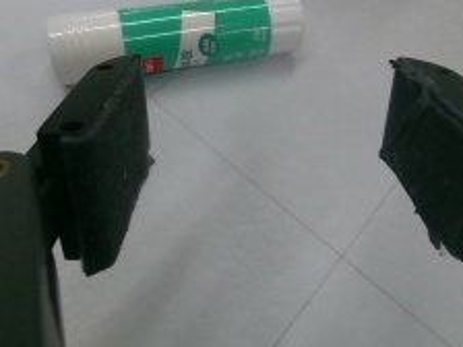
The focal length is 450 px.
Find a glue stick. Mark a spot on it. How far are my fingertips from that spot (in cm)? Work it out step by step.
Where the fingertips would meet: pixel (257, 112), depth ≈ 10.8 cm
Glue stick: pixel (176, 36), depth ≈ 16.5 cm
Ahead = object depth − fingertip depth = 16.5 − 10.8 = 5.7 cm
Right of the fingertips ≈ -2.7 cm
Down from the fingertips ≈ -3.1 cm
Total distance = √(ahead² + right² + down²) = √(5.7² + (-2.7)² + (-3.1)²) = 7.0 cm
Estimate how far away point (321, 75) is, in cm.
19.0
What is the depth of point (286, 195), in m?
0.16
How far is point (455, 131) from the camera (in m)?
0.08
